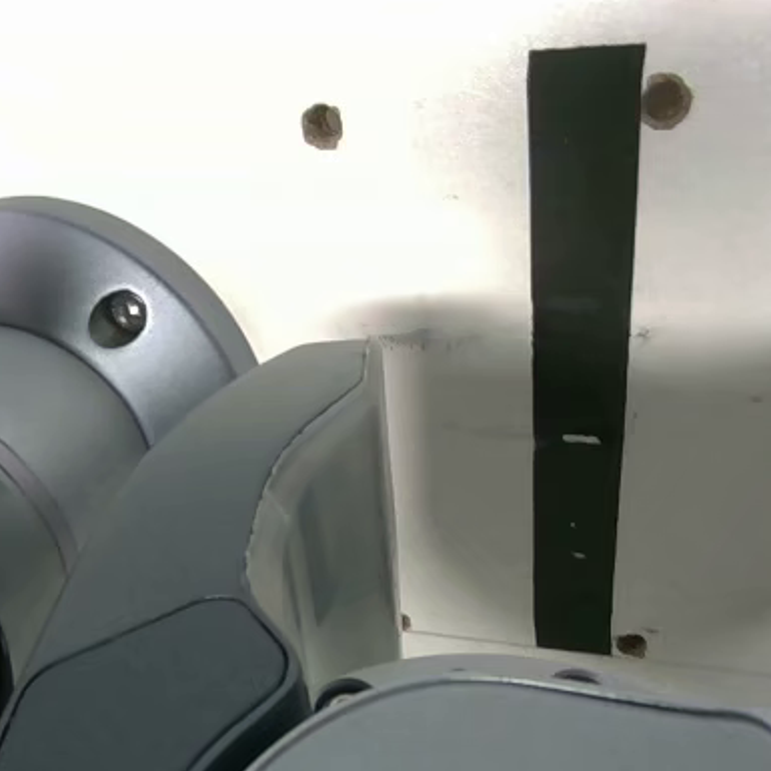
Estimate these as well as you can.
<question>What is the distance between the camera and the black strip at (x=583, y=337)? I need it in millimetres. Number only.</question>
<answer>164</answer>
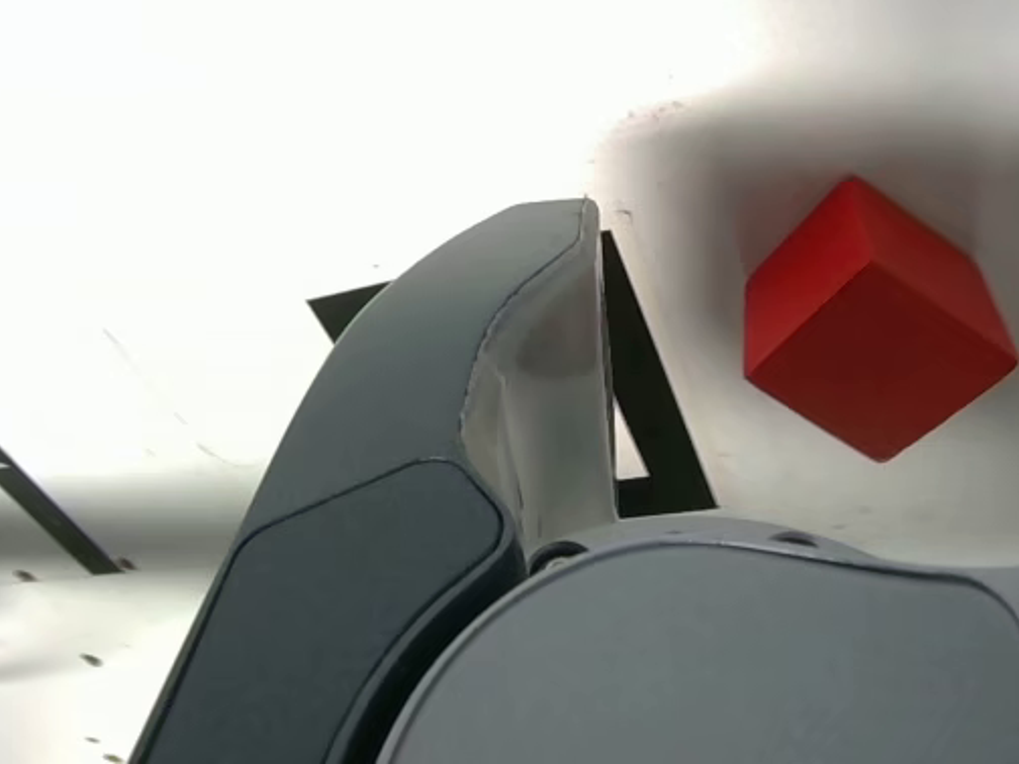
<question>What is the distance between the camera and the red cube at (x=878, y=316)? I need it in millimetres. Number only.</question>
<answer>158</answer>
